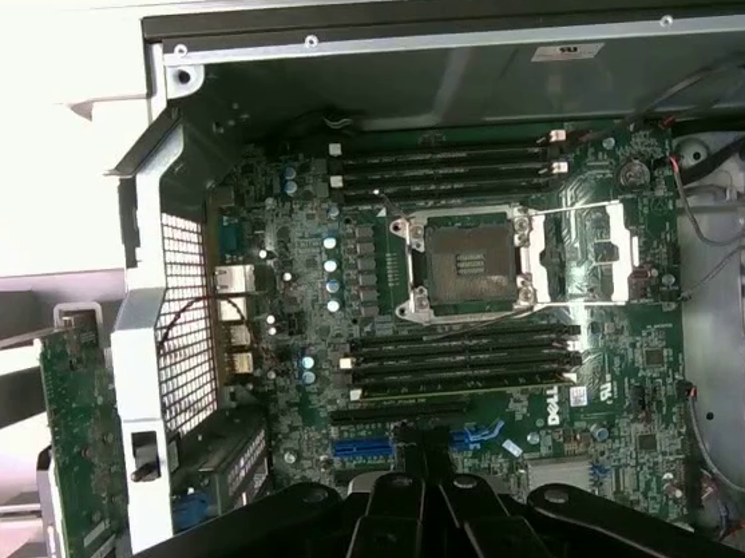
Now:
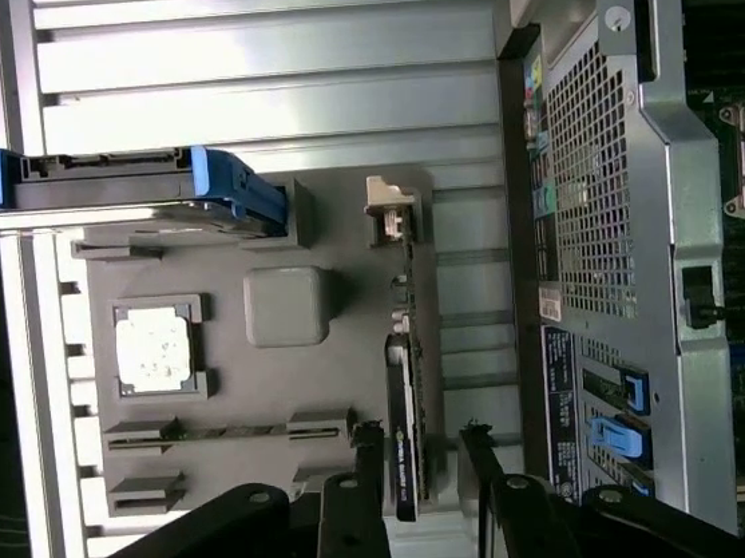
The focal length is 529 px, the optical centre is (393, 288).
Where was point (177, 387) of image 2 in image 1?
out of view
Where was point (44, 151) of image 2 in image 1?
out of view
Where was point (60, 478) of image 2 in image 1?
out of view
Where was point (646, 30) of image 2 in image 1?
[134, 222]
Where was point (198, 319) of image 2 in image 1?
out of view
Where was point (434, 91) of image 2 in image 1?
hidden
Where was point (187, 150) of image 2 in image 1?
out of view
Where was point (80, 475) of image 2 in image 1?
out of view
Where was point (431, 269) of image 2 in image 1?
hidden
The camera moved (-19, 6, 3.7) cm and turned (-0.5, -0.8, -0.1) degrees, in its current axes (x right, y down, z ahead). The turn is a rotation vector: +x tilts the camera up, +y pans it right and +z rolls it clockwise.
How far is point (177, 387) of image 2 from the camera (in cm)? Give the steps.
Same point in image 1: out of view, so can't triangulate
Depth ~ 31.5 cm
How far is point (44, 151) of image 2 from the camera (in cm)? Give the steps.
Same point in image 1: out of view, so can't triangulate
Depth ~ 33.2 cm
